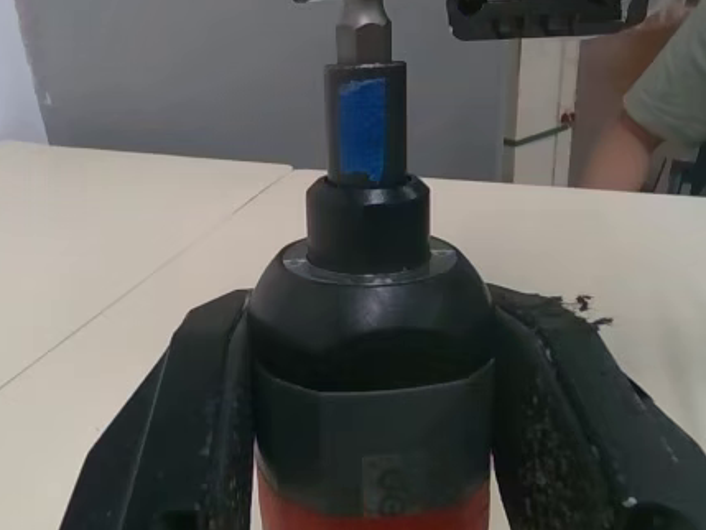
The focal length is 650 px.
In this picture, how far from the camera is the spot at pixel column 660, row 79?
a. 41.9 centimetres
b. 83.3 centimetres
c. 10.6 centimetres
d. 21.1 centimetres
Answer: b
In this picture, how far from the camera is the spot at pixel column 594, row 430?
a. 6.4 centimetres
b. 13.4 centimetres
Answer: a
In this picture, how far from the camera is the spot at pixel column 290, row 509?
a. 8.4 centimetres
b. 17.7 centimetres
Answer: a
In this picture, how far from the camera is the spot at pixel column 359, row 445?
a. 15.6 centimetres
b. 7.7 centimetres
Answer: b
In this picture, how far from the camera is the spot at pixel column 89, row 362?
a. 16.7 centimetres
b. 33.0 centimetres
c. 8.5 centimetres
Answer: b
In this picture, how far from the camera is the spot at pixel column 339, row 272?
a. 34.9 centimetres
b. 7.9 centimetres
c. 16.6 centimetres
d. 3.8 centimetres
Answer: b
